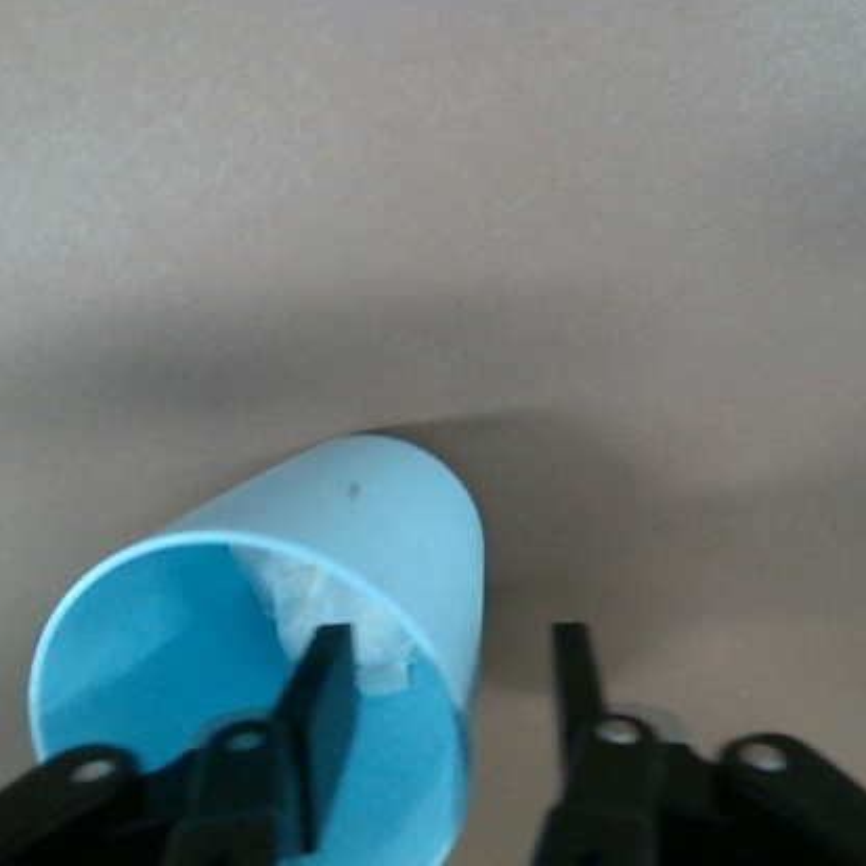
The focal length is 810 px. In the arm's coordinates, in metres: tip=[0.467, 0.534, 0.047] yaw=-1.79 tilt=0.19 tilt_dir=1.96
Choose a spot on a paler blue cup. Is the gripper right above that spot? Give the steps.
Paler blue cup: at (162, 646)
Spot straight below the gripper: (486, 568)
Gap right in the picture ~ -0.060 m
Gap up in the picture ~ 0.002 m
Picture right, in the arm's axes = (cos(yaw), sin(yaw)) = (cos(-1.79), sin(-1.79)) = (-0.217, -0.976)
Picture up, in the arm's axes = (-sin(yaw), cos(yaw)) = (0.976, -0.217)
Move = gap right * picture right + gap up * picture up = -0.060 * (-0.217, -0.976) + 0.002 * (0.976, -0.217) = (0.015, 0.058) m
New position = tip + move = (0.467, 0.534) + (0.015, 0.058) = (0.482, 0.592) m
Length of the move = sqrt(0.015**2 + 0.058**2) = 0.060 m
Lined up (within 0.02 m)? 0.060 >= 0.02, so no
